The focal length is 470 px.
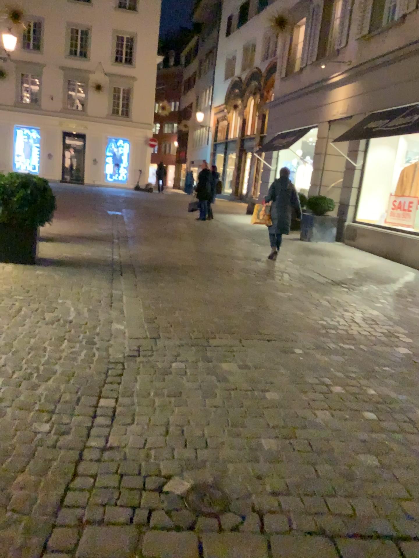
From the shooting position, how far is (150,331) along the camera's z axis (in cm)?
370

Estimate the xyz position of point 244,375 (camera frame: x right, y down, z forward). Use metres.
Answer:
(0.23, 0.67, 3.06)

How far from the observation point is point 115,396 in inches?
103

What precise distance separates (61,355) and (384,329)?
9.59 ft

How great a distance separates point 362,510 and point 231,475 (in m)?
0.55

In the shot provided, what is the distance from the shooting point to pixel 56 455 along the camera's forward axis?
204 centimetres

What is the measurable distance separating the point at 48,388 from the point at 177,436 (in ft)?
2.67

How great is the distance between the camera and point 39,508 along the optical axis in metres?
1.74

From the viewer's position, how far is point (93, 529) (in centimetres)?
166

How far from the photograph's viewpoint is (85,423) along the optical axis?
2.31 m

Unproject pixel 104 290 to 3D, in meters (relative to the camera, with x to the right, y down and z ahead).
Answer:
(-1.05, 0.17, 4.71)

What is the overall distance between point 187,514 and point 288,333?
7.77 ft

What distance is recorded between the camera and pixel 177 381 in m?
2.88

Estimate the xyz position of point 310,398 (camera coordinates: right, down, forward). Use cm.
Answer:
(61, 76, 280)

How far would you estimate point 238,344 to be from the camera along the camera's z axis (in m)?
3.61

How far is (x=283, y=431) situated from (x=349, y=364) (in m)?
1.22

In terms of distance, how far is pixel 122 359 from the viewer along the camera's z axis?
311 centimetres

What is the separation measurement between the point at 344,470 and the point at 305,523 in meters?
0.43
